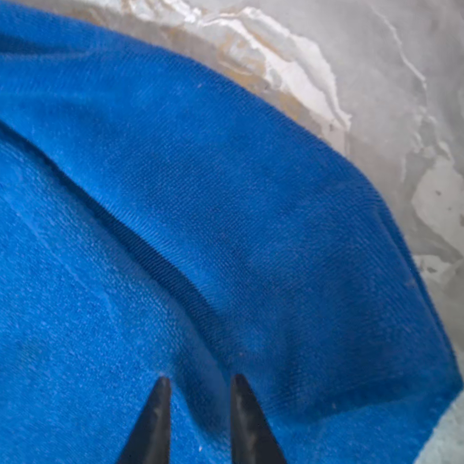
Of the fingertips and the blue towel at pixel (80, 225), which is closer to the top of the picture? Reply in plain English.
The blue towel at pixel (80, 225) is nearer the top of the picture than the fingertips.
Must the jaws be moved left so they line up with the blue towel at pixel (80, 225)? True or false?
true
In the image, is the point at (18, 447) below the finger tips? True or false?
True.
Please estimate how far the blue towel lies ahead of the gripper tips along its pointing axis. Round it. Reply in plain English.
Close to 4 centimeters.
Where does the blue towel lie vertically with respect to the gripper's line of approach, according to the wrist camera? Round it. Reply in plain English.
A correction of 4 centimeters up.
